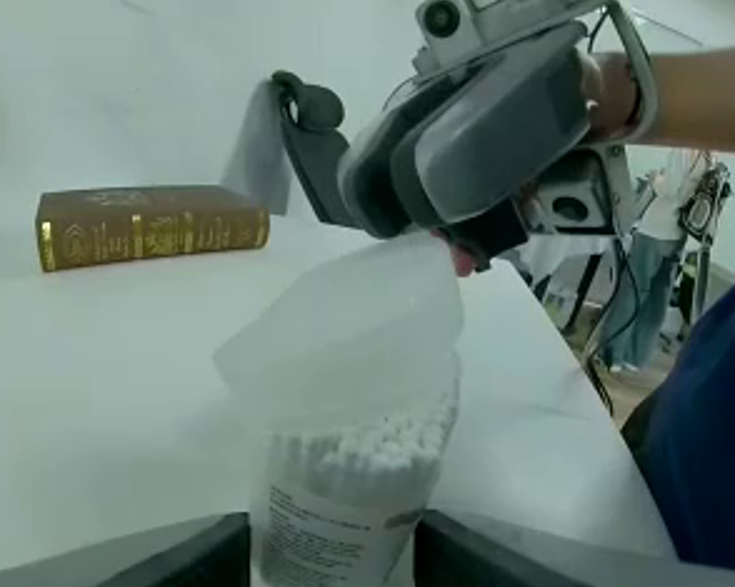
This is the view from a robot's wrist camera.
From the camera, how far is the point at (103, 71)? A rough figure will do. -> 44 centimeters.
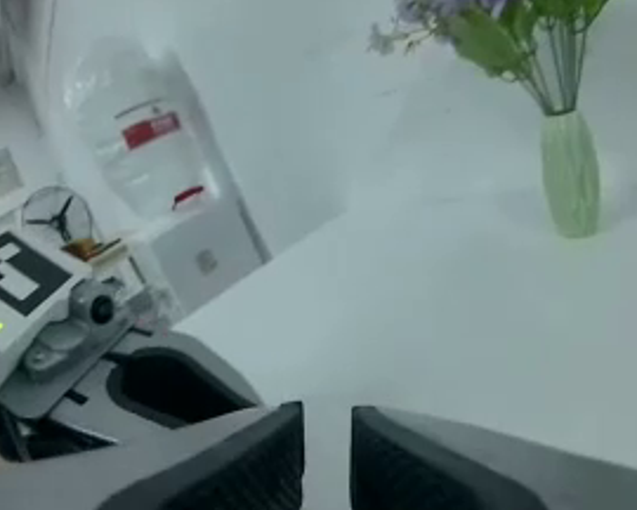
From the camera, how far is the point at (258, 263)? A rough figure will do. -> 104 centimeters.
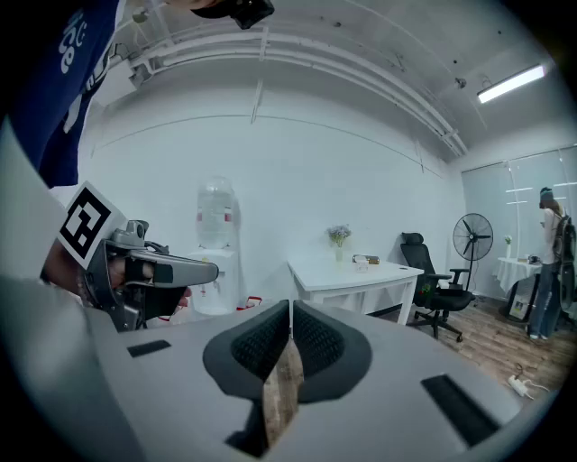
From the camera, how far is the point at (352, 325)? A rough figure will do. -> 6 centimeters.
